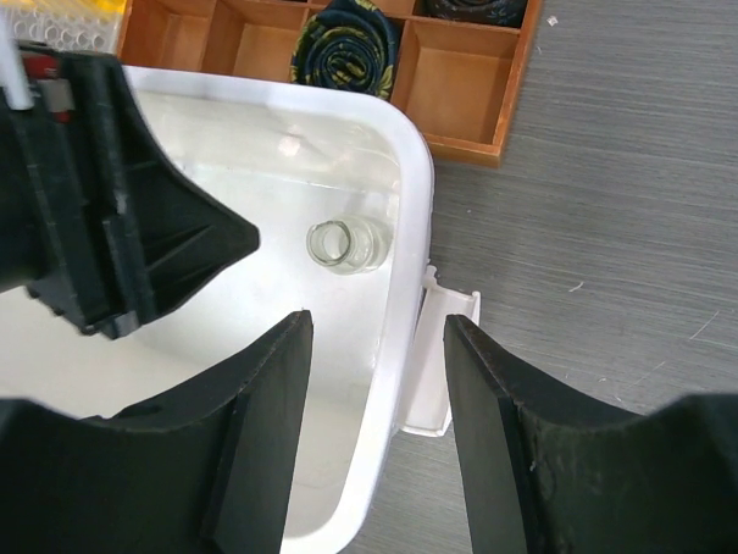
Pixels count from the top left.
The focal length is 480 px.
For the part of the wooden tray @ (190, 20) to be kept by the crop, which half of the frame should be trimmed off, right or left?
Right.

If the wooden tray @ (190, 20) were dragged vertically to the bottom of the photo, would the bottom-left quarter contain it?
Yes.

